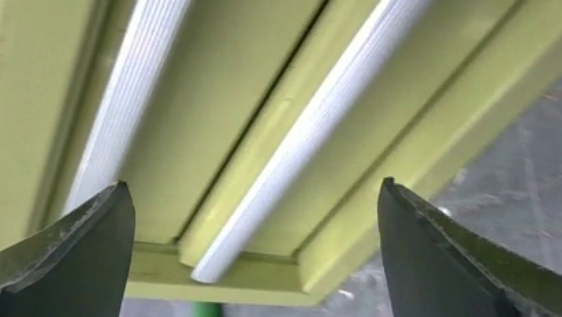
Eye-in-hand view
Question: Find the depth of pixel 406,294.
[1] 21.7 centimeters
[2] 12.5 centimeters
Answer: 2

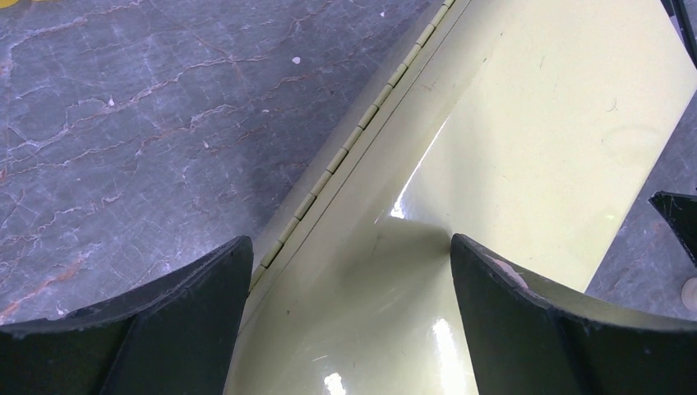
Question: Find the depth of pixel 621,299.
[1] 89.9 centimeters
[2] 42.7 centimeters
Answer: 2

